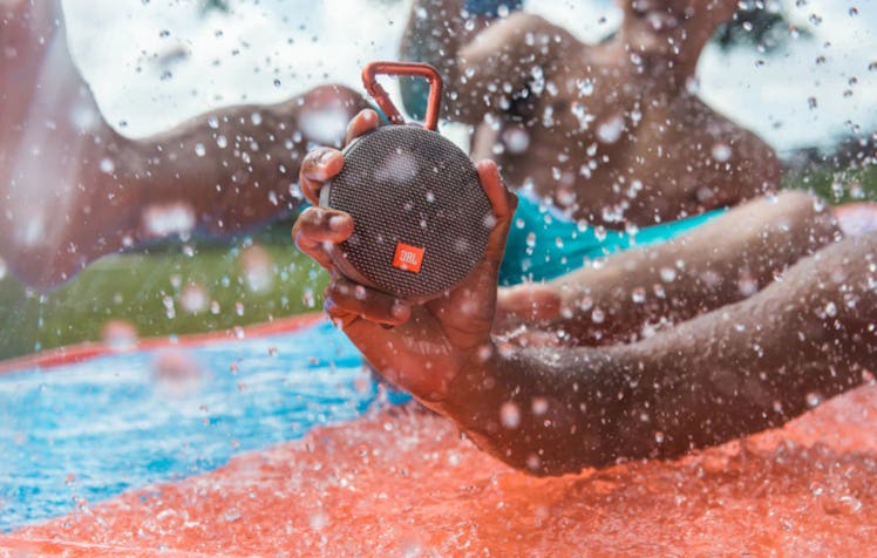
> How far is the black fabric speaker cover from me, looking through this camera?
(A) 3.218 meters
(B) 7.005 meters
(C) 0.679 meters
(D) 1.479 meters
(C)
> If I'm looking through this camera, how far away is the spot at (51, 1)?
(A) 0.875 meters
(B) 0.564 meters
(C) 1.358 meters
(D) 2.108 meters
(A)
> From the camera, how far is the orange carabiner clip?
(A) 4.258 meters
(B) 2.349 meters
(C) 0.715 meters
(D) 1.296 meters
(C)
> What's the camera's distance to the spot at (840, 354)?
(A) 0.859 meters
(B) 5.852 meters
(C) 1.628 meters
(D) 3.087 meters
(A)
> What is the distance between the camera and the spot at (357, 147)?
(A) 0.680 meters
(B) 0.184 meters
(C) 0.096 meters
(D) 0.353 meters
(A)
